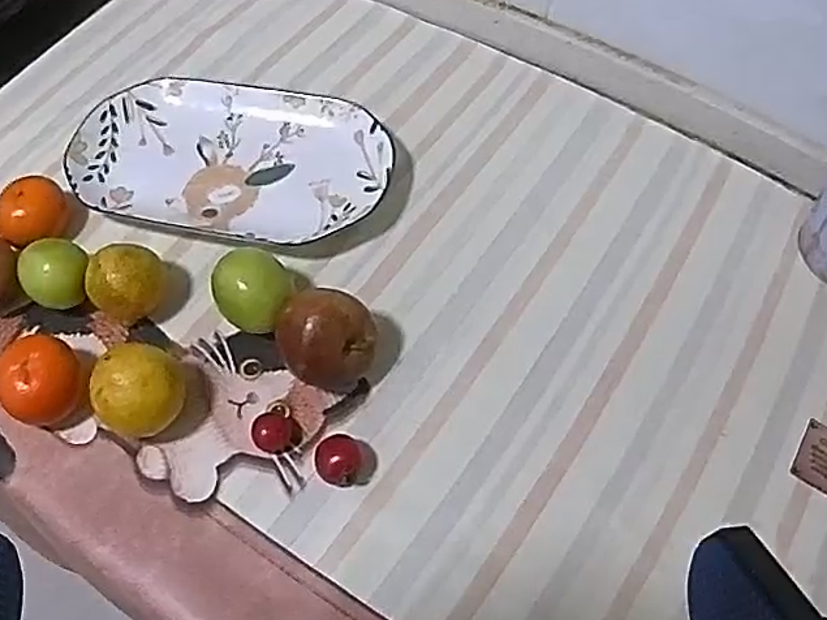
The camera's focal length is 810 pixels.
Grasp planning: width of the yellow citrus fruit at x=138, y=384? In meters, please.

It's about 0.063 meters across.

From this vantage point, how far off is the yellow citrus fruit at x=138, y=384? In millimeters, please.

Maybe 494 millimeters.

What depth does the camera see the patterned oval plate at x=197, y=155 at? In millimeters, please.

I'd say 662 millimeters.

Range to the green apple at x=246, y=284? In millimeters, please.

About 539 millimeters.

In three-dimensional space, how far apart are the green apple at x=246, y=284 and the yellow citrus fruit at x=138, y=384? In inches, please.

Straight line: 4.0 inches.

